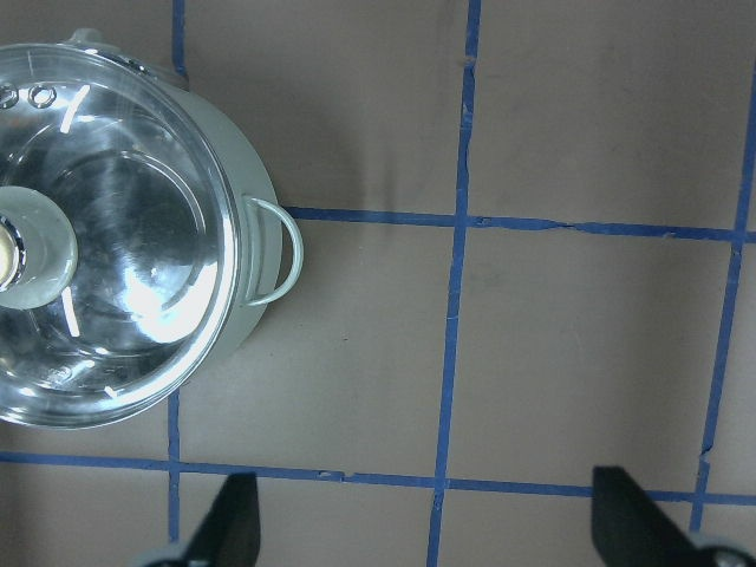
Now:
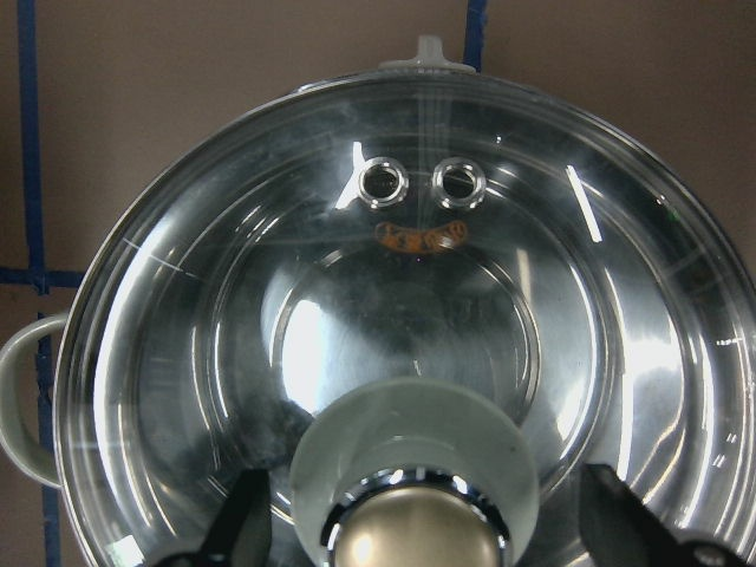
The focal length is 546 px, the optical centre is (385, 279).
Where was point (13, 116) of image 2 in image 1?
out of view
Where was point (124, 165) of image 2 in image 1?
out of view
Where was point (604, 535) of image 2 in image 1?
on the gripper
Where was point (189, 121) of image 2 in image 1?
out of view
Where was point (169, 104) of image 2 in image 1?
out of view
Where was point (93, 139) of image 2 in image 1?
out of view
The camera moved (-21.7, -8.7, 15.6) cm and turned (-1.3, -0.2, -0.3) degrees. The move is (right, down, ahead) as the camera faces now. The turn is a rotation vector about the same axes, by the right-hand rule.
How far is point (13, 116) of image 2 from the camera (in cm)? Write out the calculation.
Same point in image 1: out of view, so can't triangulate
Estimated depth ≈ 30.1 cm
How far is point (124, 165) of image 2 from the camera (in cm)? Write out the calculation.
Same point in image 1: out of view, so can't triangulate
Estimated depth ≈ 30.3 cm
